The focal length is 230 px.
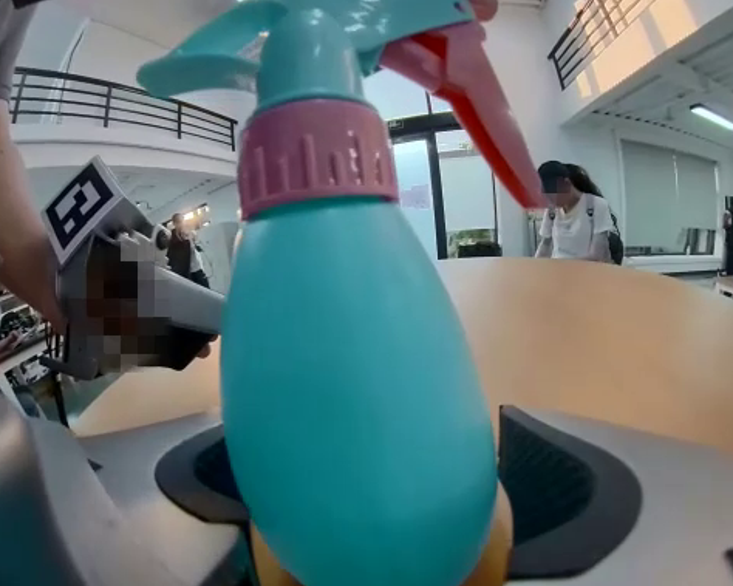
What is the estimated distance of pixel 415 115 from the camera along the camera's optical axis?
3.143 metres

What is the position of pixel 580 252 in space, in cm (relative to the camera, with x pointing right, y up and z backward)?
(104.2, 20.4, -87.1)

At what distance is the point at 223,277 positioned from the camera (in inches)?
168.13

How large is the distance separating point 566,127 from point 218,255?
251.13 inches

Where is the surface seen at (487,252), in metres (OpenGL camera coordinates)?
(1.765, 0.597, -3.117)

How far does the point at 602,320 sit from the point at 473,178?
3.813m

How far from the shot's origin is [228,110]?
3508 mm

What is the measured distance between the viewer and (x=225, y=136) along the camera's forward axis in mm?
3585

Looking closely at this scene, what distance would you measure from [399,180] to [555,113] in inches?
105.48

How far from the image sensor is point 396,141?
131.86 inches

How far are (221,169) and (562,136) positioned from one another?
17.950ft

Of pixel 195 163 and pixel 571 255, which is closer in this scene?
pixel 571 255

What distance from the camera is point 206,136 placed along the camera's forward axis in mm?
3242

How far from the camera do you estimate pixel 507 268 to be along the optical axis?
0.522 m

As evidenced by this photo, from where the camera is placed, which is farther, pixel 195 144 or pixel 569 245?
pixel 195 144

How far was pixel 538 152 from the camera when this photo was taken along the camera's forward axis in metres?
2.596

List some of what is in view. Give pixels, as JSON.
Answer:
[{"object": "bottle", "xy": [351, 364]}]

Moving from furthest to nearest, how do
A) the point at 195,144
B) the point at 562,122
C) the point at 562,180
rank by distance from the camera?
1. the point at 195,144
2. the point at 562,122
3. the point at 562,180
